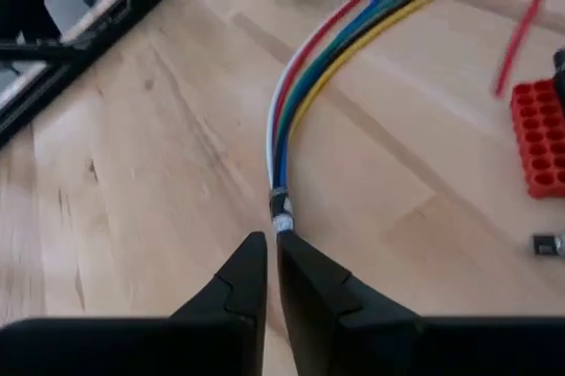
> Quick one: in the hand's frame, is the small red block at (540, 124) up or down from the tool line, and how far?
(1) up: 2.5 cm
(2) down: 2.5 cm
1
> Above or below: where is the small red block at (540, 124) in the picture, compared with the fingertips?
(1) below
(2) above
2
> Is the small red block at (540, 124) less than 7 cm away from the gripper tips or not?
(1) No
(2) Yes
1
